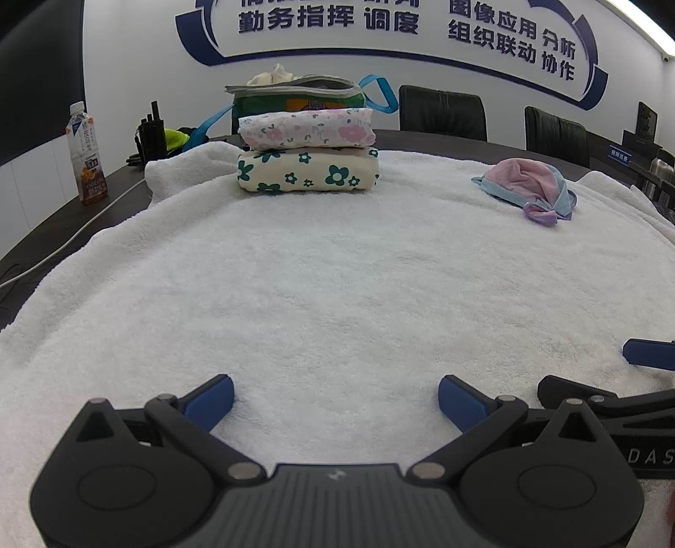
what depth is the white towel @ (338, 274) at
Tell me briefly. Around 226 mm.
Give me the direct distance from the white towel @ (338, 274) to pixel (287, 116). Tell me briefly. Roughly 208 mm in a straight line.
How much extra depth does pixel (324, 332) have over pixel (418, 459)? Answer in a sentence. It's 59 mm farther away.
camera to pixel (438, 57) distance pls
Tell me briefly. Approximately 1797 mm.
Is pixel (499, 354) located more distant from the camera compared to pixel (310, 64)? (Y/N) N
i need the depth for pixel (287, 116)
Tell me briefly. 299 mm from the camera.
